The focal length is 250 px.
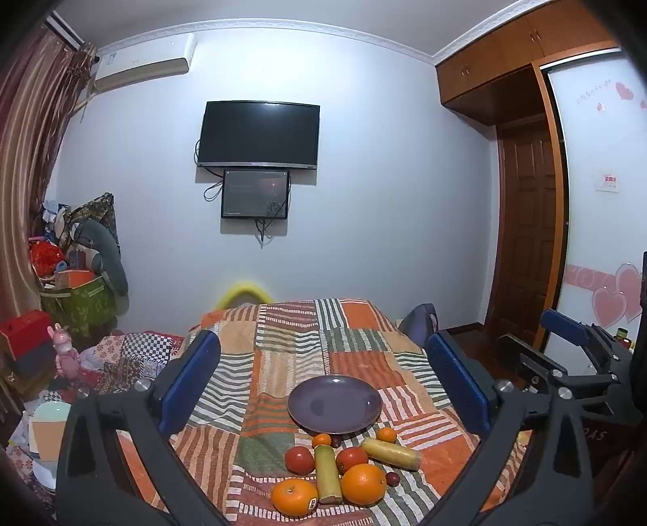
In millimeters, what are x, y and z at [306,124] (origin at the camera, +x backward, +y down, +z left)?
(-1350, -831, 109)

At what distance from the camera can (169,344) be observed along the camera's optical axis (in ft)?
2.609

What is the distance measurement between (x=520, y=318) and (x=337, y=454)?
2080mm

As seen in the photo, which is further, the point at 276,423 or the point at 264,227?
the point at 264,227

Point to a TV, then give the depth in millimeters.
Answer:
[259, 136], 1293 millimeters

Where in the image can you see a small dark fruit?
(392,478)

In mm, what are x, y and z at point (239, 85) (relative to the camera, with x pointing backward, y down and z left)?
(-1260, -1147, 556)

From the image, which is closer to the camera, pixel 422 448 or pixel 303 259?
pixel 422 448

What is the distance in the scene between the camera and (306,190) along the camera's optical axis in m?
1.491

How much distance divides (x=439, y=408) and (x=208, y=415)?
477mm

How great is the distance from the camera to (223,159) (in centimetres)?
126.6

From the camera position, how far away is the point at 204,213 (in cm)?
135.8

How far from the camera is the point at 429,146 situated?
5.422 feet

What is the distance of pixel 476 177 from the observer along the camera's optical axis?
5.947ft

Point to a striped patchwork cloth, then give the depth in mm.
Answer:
(291,344), 697 mm

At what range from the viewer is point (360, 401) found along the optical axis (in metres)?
0.464

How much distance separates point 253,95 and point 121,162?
995mm

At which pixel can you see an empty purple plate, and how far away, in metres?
[335,404], 0.461 metres

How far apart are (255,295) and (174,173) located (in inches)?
36.64

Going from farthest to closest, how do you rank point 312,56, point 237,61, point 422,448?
point 312,56 → point 237,61 → point 422,448

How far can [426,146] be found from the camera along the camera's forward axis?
1.644 m
